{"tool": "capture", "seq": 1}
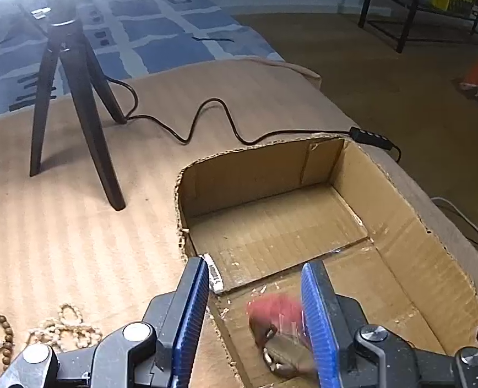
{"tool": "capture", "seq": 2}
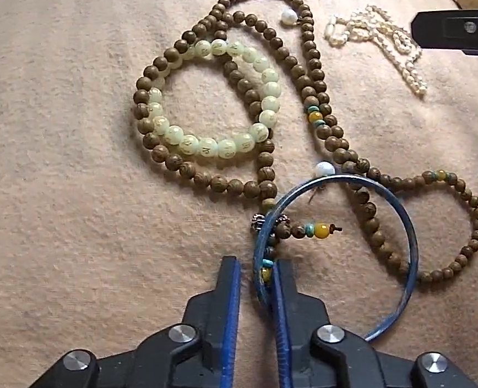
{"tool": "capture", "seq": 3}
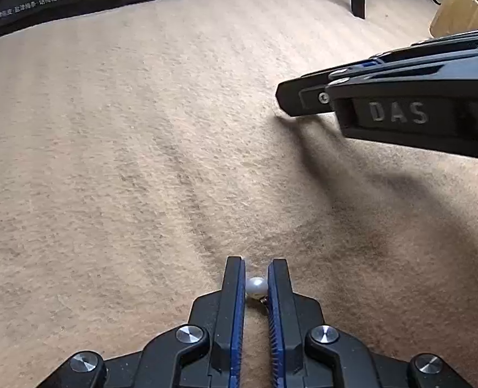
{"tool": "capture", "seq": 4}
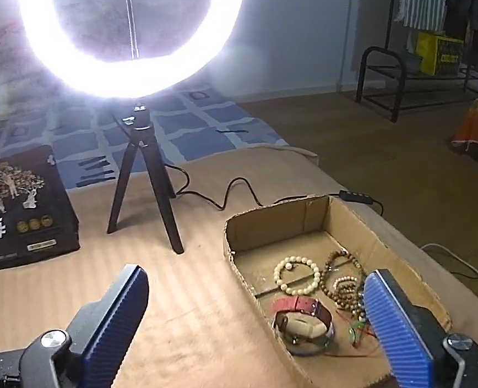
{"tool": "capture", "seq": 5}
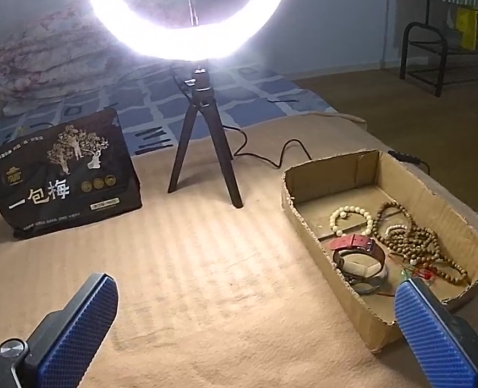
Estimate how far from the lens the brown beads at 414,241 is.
37.7 cm

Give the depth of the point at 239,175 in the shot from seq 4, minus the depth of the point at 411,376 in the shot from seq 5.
36.6 cm

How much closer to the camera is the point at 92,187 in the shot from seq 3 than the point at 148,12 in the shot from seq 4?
19.6 cm

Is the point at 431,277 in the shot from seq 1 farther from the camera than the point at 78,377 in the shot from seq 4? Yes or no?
yes

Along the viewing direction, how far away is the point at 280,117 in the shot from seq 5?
75.7 cm

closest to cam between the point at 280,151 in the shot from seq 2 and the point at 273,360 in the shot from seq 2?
the point at 273,360 in the shot from seq 2

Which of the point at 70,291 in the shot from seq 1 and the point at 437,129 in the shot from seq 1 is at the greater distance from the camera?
the point at 437,129 in the shot from seq 1

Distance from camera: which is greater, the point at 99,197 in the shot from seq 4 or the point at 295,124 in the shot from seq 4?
the point at 295,124 in the shot from seq 4

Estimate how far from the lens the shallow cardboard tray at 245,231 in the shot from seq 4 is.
44.5 cm

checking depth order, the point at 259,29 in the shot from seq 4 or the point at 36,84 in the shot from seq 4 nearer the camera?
the point at 36,84 in the shot from seq 4

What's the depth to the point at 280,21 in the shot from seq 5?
169.8 cm

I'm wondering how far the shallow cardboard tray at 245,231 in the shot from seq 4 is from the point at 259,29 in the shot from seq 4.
161.7 cm

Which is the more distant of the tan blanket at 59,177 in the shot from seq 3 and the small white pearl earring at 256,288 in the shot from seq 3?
the tan blanket

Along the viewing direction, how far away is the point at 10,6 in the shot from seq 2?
14.4 cm

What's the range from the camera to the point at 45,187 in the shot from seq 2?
11.9 cm

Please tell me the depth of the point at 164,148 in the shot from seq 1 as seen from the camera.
36.9 cm

